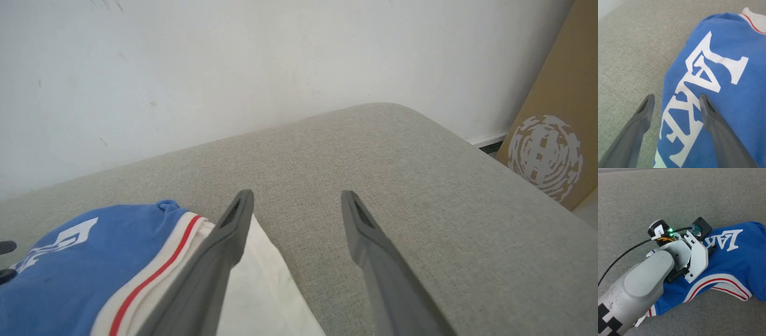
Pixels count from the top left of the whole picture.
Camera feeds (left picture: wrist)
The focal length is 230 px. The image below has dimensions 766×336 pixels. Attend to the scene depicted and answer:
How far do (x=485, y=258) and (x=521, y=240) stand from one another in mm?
41

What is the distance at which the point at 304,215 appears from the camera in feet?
0.720

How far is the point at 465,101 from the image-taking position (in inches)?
23.29

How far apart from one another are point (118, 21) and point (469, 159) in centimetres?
52.0

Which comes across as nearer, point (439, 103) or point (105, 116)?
point (105, 116)

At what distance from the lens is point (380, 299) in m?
0.067

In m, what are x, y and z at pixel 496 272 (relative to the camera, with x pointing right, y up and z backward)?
(0.148, -0.077, -0.163)

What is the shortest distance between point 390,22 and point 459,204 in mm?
376

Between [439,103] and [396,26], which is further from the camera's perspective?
[439,103]

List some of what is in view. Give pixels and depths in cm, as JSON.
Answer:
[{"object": "white wall", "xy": [234, 56], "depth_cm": 40.2}, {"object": "brown board", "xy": [547, 153], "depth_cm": 55.1}]

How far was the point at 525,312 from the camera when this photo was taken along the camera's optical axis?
5.53 inches

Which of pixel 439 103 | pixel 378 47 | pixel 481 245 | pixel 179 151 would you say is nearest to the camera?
pixel 481 245

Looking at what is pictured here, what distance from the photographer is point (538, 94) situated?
1.792 ft

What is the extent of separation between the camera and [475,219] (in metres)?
0.200

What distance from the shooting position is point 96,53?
35.2cm

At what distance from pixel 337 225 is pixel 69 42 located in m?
0.472

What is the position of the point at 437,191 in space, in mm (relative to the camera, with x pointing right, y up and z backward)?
(142, -24, -229)

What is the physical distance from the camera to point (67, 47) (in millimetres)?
338
